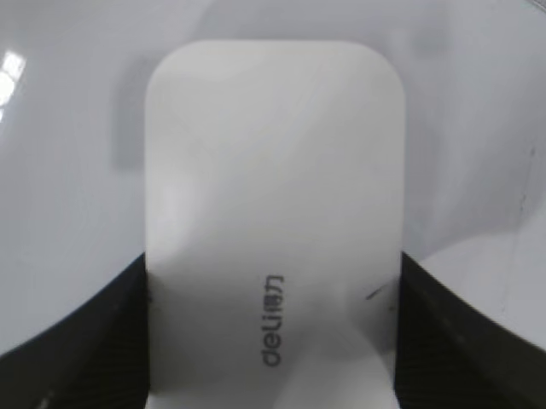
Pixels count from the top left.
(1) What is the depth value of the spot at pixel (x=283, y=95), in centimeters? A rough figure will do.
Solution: 10
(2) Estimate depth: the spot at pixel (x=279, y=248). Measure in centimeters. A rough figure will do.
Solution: 10
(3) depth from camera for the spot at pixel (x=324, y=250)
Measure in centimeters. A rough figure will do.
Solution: 10
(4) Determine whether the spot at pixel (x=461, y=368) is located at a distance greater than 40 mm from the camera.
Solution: yes
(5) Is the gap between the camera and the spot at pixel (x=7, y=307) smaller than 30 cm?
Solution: yes
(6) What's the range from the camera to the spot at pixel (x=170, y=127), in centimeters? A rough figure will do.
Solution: 10
